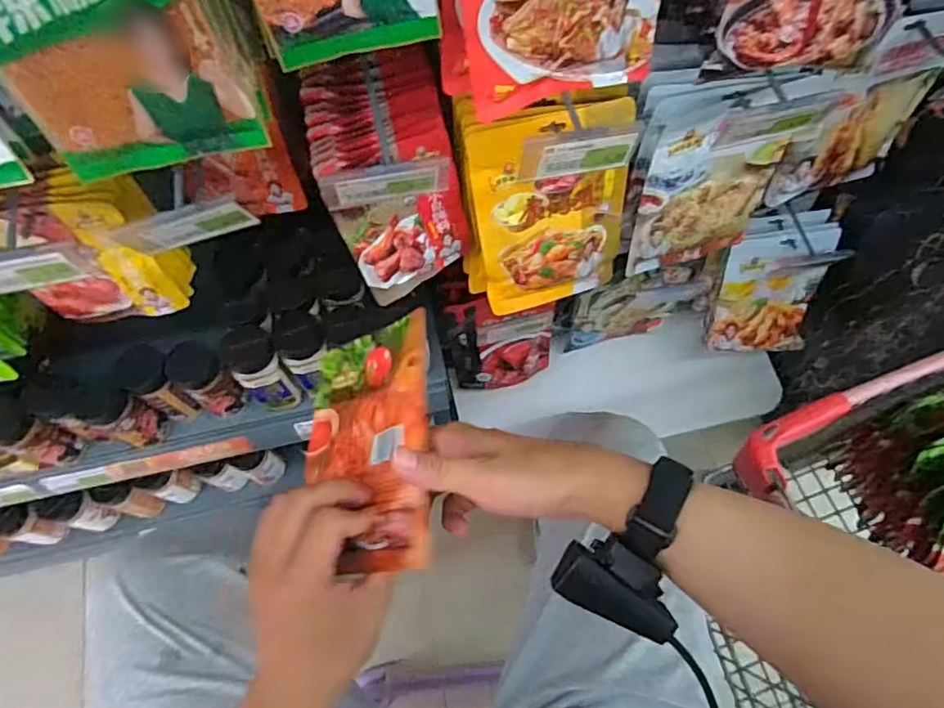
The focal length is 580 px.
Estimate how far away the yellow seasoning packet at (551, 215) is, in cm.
59.7
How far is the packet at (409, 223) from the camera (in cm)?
57.3
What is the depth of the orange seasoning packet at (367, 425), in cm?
41.8
